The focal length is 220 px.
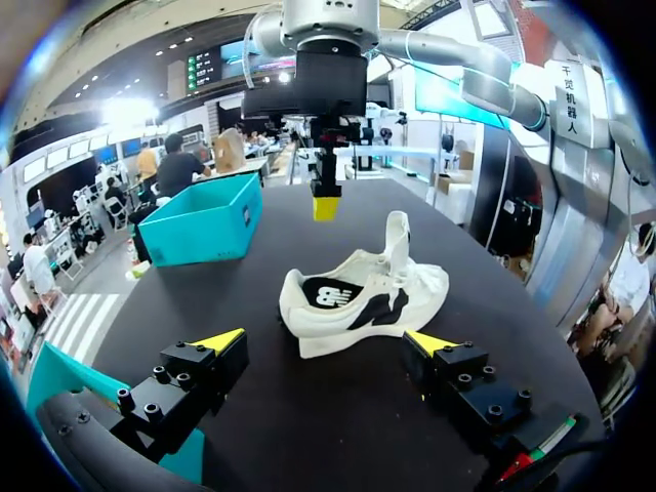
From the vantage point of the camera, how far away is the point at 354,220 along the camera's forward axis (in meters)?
0.660

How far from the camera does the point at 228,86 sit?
4.718 metres

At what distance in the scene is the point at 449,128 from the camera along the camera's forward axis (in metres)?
2.865

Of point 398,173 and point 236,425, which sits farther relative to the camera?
point 398,173

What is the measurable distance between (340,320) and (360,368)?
0.276 ft

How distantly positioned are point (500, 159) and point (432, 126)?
2.505 m

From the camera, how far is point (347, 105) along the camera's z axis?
0.500ft

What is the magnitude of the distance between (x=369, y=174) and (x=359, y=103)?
124.62 inches

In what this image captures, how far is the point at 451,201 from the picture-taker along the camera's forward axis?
184.4 cm

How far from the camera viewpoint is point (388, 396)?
0.740ft

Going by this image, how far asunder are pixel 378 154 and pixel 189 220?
90.76 inches

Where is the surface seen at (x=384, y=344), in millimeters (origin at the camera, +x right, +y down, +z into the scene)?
(89, 140, 296)

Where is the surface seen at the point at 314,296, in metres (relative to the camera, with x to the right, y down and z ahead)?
(-0.015, 0.059, 0.278)

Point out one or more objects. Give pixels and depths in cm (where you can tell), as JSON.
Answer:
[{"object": "tongue", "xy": [395, 239]}, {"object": "shoe", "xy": [364, 297], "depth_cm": 26.1}]

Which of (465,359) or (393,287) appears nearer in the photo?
(465,359)

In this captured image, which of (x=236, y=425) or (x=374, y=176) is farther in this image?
(x=374, y=176)

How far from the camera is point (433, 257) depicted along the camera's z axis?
47.4cm

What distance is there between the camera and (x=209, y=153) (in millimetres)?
4309
